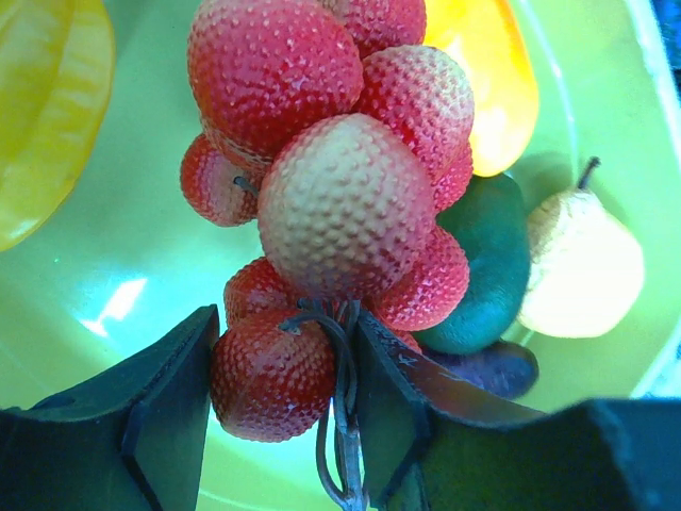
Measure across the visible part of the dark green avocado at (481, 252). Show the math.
Physical size ≈ 9.2 cm
Opposite edges: (461, 353), (497, 176)
Size in the image = √((497 − 461)² + (353 − 176)²) = 181 px
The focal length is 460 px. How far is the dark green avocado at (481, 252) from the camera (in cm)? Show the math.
Distance = focal length × physical size / size in the image = 460 × 9.2 / 181 = 23.4 cm
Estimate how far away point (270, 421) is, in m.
0.116
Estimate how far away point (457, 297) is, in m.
0.140
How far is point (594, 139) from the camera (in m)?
0.233
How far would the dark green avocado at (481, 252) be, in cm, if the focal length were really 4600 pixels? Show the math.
Distance = focal length × physical size / size in the image = 4600 × 9.2 / 181 = 233.8 cm
